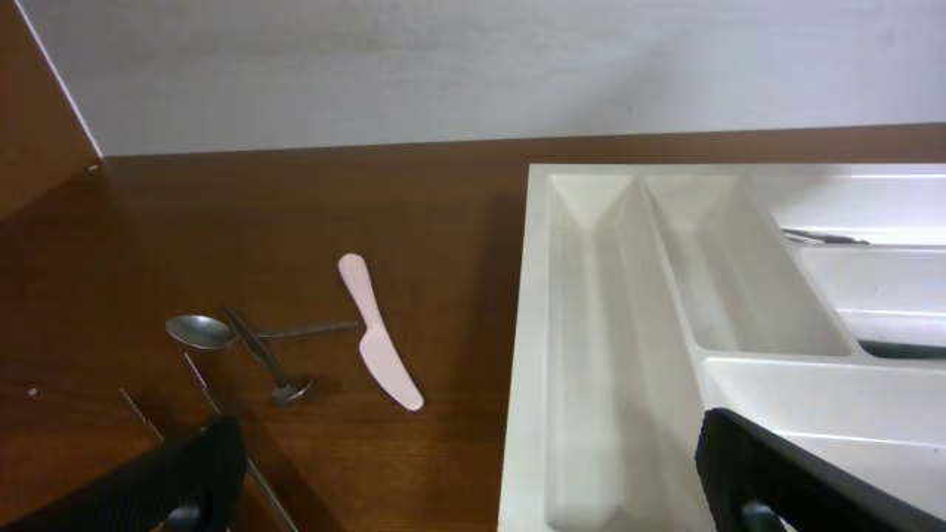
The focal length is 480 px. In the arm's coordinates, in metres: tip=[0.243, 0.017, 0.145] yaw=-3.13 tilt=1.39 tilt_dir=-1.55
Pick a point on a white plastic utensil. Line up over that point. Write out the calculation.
White plastic utensil: pixel (379, 355)
Where the gripper would land: below the image
Gap right in the image ≈ -0.073 m
Gap up in the image ≈ 0.166 m
Image right, in the arm's axes = (cos(yaw), sin(yaw)) = (cos(-3.13), sin(-3.13)) = (-1.000, -0.012)
Image up, in the arm's axes = (-sin(yaw), cos(yaw)) = (0.012, -1.000)
Move = gap right × image right + gap up × image up = -0.073 × (-1.000, -0.012) + 0.166 × (0.012, -1.000) = (0.075, -0.165) m
New position = tip + move = (0.243, 0.017) + (0.075, -0.165) = (0.318, -0.148) m
Distance to move = √(0.075² + (-0.165)²) = 0.181 m
Lined up already (within 0.02 m)? 0.181 ≥ 0.02, so no
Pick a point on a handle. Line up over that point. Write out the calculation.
Handle: pixel (352, 268)
Where the gripper would land: below the image
Gap right in the image ≈ -0.112 m
Gap up in the image ≈ 0.265 m
Image right, in the arm's axes = (cos(yaw), sin(yaw)) = (cos(-3.13), sin(-3.13)) = (-1.000, -0.012)
Image up, in the arm's axes = (-sin(yaw), cos(yaw)) = (0.012, -1.000)
Move = gap right × image right + gap up × image up = -0.112 × (-1.000, -0.012) + 0.265 × (0.012, -1.000) = (0.115, -0.264) m
New position = tip + move = (0.243, 0.017) + (0.115, -0.264) = (0.358, -0.247) m
Distance to move = √(0.115² + (-0.264)²) = 0.288 m
Lined up already (within 0.02 m)? 0.288 ≥ 0.02, so no
